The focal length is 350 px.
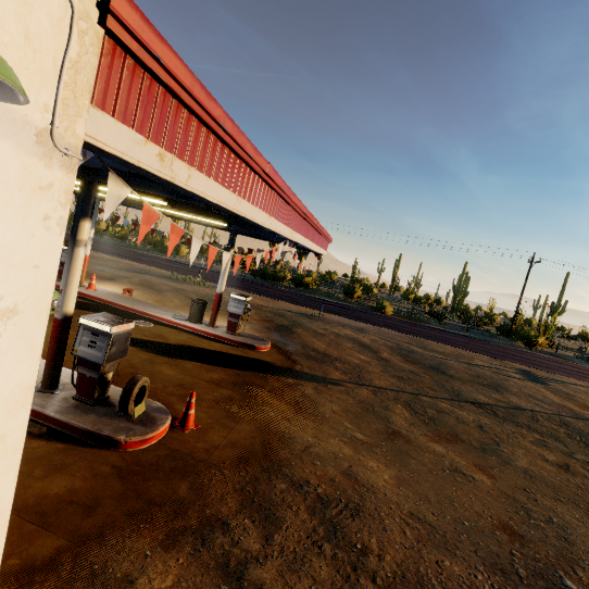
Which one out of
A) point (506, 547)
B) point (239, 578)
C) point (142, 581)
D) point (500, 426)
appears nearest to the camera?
point (142, 581)

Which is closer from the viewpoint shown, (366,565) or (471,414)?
(366,565)

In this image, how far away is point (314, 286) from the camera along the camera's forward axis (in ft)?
127

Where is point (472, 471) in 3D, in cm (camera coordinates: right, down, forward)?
(388, 385, 786)

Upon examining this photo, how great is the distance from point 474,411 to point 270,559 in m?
9.68

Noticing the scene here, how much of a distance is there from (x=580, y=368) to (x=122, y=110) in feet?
107

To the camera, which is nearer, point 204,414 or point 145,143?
point 145,143

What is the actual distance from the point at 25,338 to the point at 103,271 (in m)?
20.6

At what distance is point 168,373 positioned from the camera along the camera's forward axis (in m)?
8.95

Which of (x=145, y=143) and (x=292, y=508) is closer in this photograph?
(x=145, y=143)

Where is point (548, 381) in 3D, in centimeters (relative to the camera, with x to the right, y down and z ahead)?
(1311, 450, 1857)

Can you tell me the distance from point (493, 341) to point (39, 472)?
33.3 m

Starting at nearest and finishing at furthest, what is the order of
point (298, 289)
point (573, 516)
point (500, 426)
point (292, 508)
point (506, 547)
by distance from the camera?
point (292, 508), point (506, 547), point (573, 516), point (500, 426), point (298, 289)

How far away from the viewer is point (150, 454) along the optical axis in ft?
18.5

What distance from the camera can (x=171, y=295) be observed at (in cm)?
1809

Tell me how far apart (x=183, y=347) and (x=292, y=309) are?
11587 mm

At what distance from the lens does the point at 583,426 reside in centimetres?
1249

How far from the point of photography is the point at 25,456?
488cm

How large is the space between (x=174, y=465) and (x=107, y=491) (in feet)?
3.46

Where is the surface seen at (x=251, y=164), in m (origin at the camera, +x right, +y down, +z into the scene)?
(-0.52, -1.58, 4.14)

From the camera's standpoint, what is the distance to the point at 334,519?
5.30 meters

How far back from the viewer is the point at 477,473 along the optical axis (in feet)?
25.7

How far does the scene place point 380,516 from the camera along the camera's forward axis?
5.63 meters
